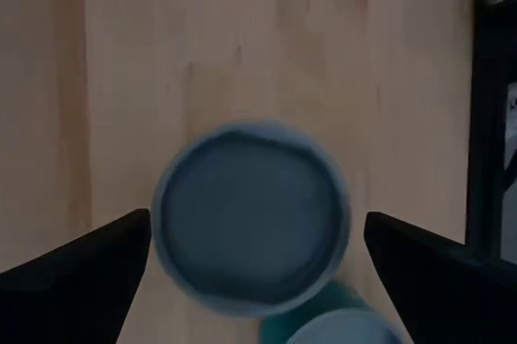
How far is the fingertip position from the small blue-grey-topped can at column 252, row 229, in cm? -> 0.5 cm
